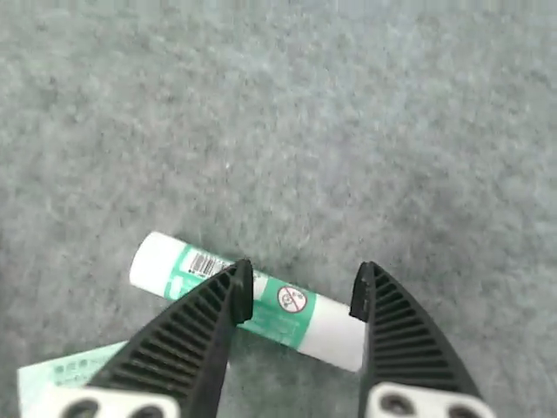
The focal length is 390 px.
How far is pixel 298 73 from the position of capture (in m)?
0.189

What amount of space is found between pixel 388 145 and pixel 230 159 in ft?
0.238

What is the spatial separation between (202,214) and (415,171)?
0.096 meters

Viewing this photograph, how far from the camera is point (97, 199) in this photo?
15.1 centimetres

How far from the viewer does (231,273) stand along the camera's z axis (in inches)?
4.80

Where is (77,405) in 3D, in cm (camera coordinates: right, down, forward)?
(-3.8, 3.6, 7.1)

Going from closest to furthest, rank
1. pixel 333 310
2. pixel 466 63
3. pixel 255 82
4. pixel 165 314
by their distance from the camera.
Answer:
pixel 165 314
pixel 333 310
pixel 255 82
pixel 466 63

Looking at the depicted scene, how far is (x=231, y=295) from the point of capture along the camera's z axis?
0.115 meters

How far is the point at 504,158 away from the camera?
187mm

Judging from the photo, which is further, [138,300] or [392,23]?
[392,23]

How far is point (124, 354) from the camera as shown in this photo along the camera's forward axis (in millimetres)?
86

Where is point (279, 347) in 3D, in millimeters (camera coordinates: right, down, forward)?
(-3, 49, 140)

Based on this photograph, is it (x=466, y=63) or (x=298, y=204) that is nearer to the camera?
(x=298, y=204)

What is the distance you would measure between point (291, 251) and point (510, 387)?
9.6 centimetres

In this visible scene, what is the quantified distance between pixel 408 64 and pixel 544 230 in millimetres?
101

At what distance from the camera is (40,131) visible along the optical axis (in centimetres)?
15.8

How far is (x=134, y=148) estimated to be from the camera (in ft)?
0.529

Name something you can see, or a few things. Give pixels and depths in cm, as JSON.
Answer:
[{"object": "green-and-white glue stick", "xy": [286, 305], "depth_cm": 12.9}]
